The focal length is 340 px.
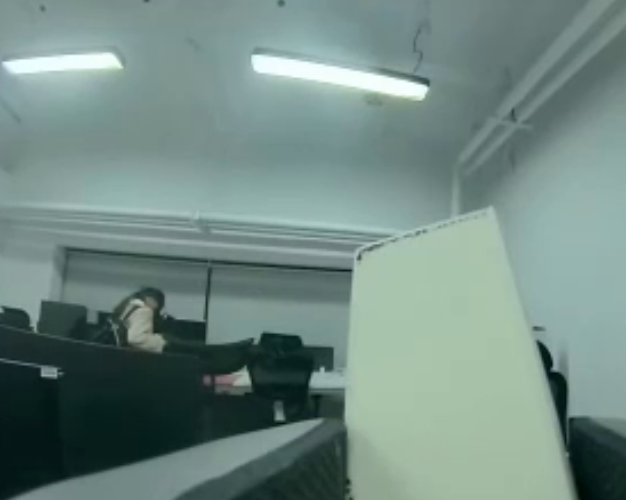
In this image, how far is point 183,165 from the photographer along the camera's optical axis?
378.4 cm

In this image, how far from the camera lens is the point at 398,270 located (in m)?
0.108

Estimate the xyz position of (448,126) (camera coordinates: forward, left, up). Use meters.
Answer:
(3.247, -1.322, 1.303)

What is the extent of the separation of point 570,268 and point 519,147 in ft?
4.420

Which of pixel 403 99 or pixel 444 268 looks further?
pixel 403 99

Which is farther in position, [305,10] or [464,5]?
[305,10]

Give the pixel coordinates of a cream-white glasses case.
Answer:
(462, 496)

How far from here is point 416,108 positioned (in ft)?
10.196

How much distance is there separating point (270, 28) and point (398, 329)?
311.5cm

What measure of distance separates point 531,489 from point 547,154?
2.859m

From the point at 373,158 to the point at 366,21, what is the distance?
1.532 meters

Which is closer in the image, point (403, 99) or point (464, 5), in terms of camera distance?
point (464, 5)

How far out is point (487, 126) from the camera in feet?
7.758

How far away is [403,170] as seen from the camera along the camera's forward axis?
11.883 ft

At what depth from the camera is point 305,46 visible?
274.1 cm

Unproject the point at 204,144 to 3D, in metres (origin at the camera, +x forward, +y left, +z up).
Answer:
(3.808, 1.186, 1.089)

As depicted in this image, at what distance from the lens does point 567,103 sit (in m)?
1.922

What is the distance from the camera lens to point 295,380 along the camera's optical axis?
274.9cm
